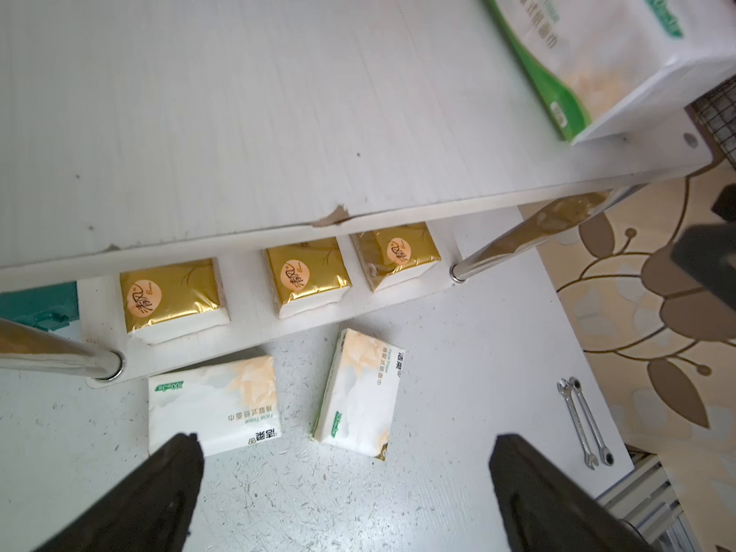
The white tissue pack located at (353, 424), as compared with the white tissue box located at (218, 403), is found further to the right in the image.
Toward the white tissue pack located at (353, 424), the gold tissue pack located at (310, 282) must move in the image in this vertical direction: down.
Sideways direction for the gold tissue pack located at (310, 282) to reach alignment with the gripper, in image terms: right.
